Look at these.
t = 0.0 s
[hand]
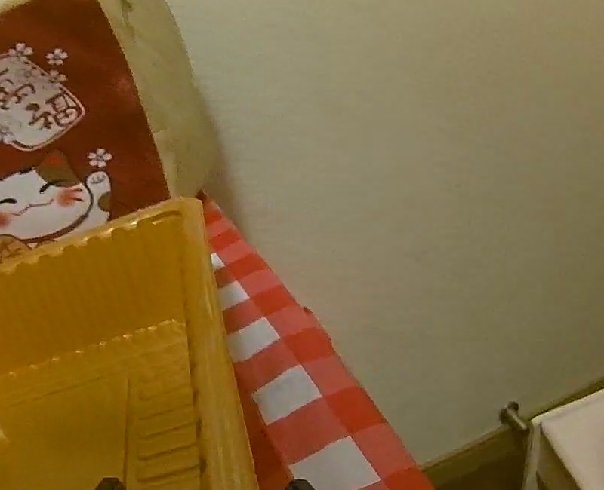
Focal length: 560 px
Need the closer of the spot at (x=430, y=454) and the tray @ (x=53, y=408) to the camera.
Closer: the tray @ (x=53, y=408)
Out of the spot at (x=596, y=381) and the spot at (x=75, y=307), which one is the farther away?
It would be the spot at (x=596, y=381).
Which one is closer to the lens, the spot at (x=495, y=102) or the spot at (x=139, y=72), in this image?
The spot at (x=139, y=72), by the look of it.
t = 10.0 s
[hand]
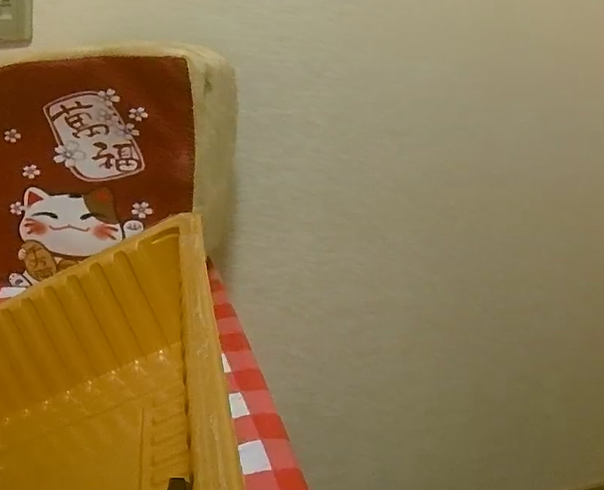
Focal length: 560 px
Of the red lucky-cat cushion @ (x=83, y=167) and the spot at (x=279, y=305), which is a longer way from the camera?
The spot at (x=279, y=305) sits farther back.
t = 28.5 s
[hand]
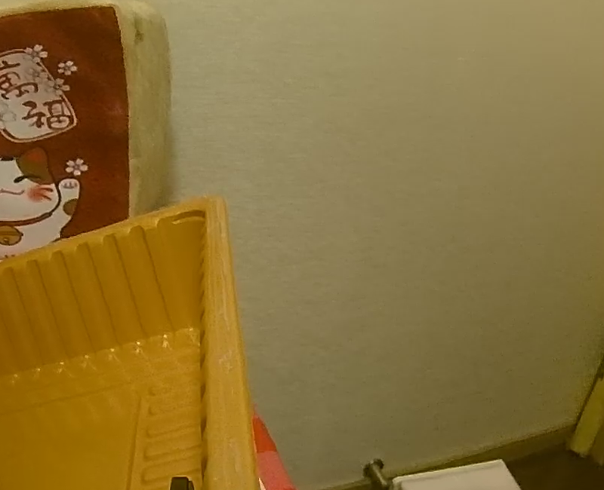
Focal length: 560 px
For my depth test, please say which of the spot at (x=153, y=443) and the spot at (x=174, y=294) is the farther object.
That would be the spot at (x=174, y=294).
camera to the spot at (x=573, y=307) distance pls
Estimated at 1217 millimeters.
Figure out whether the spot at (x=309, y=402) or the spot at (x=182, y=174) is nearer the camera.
The spot at (x=182, y=174) is in front.
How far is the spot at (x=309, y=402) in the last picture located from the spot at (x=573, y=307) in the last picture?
They're about 686 millimeters apart.
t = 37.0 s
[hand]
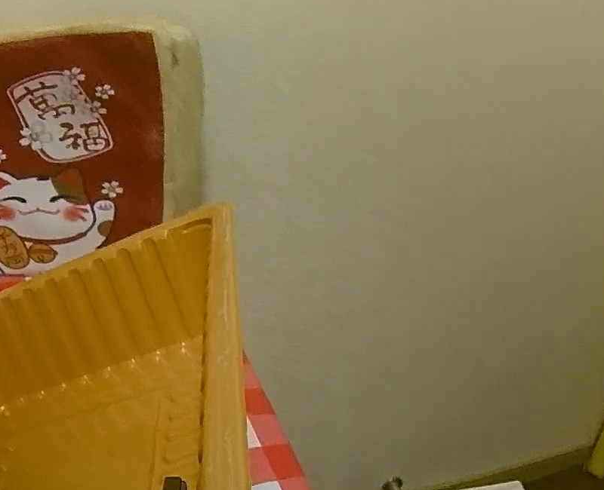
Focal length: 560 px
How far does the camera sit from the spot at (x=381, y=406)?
It's 1034 millimeters away.
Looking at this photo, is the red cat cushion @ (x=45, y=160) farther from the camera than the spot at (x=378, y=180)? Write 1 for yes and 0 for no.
0
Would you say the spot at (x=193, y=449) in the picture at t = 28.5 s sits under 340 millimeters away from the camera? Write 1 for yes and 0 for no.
1
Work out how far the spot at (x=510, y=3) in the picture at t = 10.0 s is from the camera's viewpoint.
Around 781 millimeters.
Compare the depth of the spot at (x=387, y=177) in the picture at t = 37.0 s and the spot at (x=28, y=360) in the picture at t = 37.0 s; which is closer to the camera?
The spot at (x=28, y=360) in the picture at t = 37.0 s is closer to the camera.
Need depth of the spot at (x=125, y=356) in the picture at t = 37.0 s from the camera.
Looks like 316 millimeters.
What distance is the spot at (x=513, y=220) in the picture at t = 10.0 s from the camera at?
Looks like 918 millimeters.
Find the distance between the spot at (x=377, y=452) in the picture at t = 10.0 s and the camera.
Approximately 1015 millimeters.
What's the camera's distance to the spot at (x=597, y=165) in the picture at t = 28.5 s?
Estimated at 1069 millimeters.
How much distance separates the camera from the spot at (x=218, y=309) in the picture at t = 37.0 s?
Somewhere near 178 millimeters.
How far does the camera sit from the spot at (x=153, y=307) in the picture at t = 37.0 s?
Its depth is about 311 millimeters.
